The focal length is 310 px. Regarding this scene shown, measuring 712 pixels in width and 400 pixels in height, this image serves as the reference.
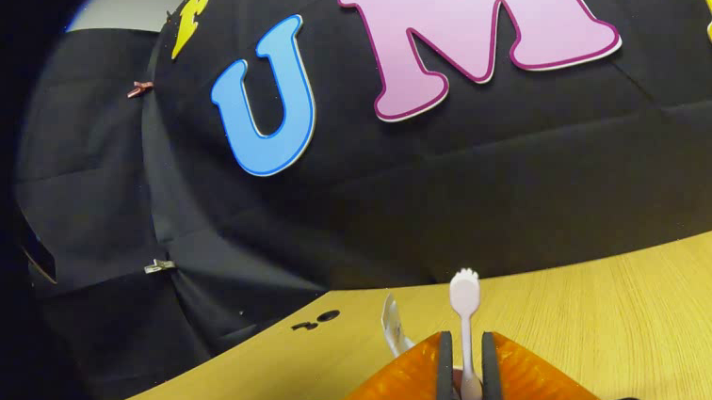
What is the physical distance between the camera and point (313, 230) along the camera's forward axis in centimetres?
62.7

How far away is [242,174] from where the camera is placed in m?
0.684

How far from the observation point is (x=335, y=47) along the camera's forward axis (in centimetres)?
44.8

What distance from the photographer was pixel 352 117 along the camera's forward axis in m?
0.473

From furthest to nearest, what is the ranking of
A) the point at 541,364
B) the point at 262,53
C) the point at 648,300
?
the point at 262,53 → the point at 648,300 → the point at 541,364

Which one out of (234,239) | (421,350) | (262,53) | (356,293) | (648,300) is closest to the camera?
(421,350)

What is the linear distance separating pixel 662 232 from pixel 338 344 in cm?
51.3

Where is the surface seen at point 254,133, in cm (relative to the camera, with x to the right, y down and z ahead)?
(-22.5, -15.5, 61.2)

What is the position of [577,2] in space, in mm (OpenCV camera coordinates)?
(249, -297, 227)

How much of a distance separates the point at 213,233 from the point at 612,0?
106.9 cm

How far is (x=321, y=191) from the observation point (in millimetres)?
570

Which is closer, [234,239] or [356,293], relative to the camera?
[356,293]

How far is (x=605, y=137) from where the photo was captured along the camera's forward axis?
27.0 cm

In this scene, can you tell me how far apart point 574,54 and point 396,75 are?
9.81 inches

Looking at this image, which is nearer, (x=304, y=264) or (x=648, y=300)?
(x=648, y=300)

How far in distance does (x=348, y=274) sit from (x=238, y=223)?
1.128 ft

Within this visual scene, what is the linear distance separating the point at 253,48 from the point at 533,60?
54.8 centimetres

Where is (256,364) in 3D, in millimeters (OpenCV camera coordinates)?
(-204, 318, 446)

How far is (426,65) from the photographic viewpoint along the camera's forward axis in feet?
1.234

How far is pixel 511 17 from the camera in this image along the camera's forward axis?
28.5 cm

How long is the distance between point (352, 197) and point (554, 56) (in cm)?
40.4

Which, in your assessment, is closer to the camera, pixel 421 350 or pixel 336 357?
pixel 421 350

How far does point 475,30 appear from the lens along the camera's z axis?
12.63 inches
